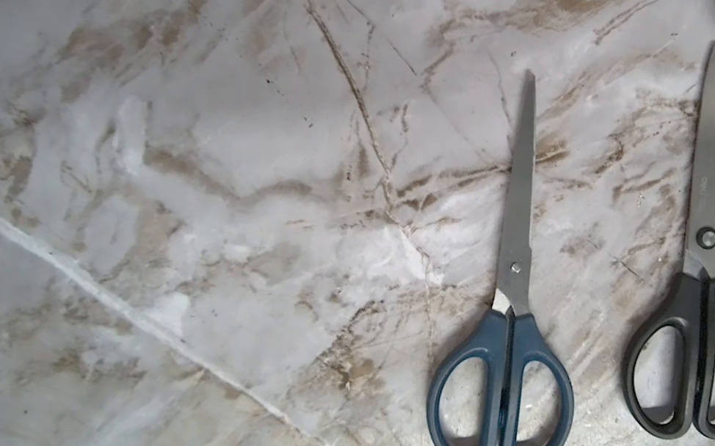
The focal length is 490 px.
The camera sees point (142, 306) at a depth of 23.6 centimetres.
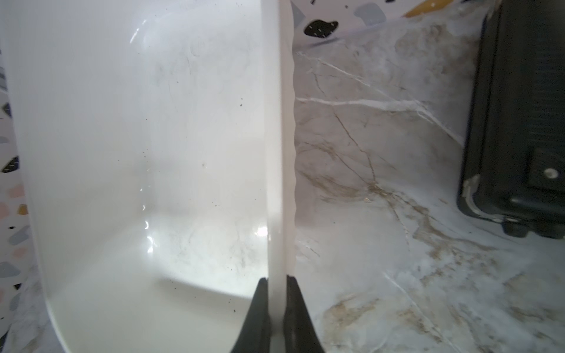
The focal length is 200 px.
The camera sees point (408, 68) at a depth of 23.5 centimetres.
